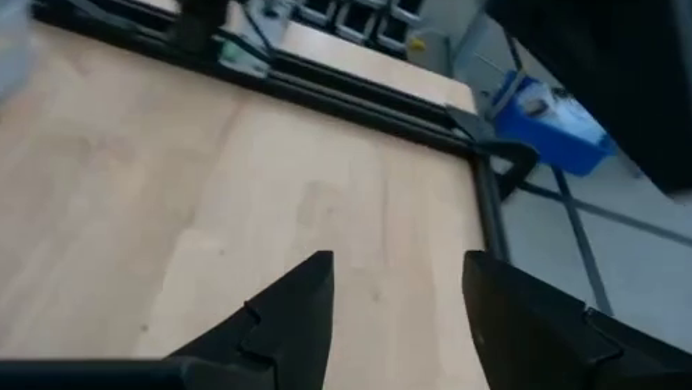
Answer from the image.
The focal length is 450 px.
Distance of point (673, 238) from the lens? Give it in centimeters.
219.5cm.
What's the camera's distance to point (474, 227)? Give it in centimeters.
50.2cm.
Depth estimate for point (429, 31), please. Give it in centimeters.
277.0cm.
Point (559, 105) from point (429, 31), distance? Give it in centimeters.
99.6cm.
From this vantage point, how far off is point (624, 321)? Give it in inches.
67.4in.
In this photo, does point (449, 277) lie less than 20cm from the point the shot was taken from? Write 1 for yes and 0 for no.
0
